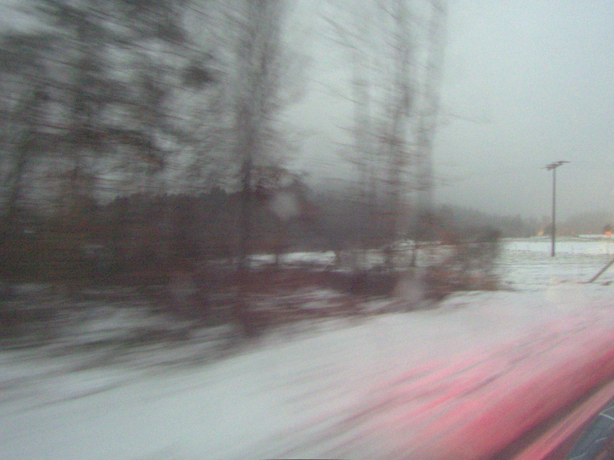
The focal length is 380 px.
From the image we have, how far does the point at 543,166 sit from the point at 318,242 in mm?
51276

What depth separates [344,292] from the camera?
42.4 ft

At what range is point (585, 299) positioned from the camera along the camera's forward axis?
977cm

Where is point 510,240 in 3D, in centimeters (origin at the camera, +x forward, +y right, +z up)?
(1470, 786, -40)

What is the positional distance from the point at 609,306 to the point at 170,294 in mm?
10547

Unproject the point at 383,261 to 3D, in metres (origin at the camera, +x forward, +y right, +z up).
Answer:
(10.58, 2.14, -0.84)

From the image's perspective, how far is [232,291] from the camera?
33.7ft

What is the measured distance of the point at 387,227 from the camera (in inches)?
480

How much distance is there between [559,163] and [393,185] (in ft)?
162

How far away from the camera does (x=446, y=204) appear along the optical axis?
8890mm

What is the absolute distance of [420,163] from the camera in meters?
10.0

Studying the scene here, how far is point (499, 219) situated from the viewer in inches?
582

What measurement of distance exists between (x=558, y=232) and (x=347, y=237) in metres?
48.4

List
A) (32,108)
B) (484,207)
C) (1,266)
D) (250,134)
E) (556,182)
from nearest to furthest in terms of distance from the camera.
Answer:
(250,134), (32,108), (1,266), (484,207), (556,182)

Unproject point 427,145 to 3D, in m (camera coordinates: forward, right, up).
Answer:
(9.95, 3.16, 2.12)

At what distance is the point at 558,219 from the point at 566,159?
25.1ft

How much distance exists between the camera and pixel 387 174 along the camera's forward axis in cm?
1221

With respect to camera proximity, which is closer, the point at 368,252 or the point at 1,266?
the point at 1,266

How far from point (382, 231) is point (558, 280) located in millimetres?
12019

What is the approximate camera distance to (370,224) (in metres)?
11.6

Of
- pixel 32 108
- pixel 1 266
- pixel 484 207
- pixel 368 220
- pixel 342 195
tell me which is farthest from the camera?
pixel 484 207

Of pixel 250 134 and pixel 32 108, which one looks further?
pixel 32 108

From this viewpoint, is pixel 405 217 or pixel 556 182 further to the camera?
pixel 556 182
